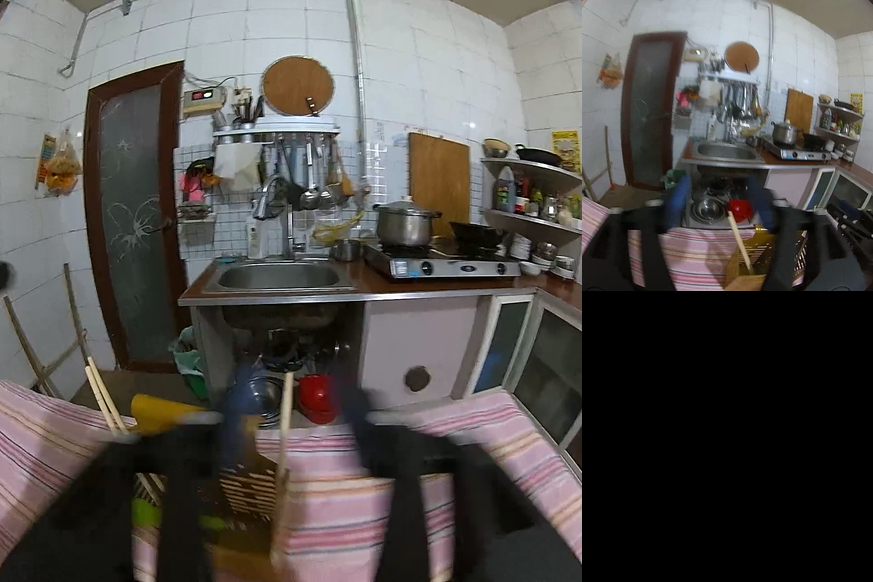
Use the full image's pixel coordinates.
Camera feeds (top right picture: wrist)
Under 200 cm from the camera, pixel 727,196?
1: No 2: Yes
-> 2: Yes
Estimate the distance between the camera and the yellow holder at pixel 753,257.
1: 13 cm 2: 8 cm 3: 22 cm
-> 3: 22 cm
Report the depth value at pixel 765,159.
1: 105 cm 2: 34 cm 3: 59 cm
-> 1: 105 cm
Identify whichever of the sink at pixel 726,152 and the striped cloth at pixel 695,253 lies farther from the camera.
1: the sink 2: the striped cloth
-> 1: the sink
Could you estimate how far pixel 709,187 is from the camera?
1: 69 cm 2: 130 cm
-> 2: 130 cm
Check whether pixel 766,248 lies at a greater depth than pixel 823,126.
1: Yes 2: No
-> 2: No
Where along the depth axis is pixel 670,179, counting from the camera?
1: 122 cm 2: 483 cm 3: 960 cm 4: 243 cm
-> 1: 122 cm
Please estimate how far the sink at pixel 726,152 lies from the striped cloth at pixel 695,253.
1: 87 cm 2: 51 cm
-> 1: 87 cm
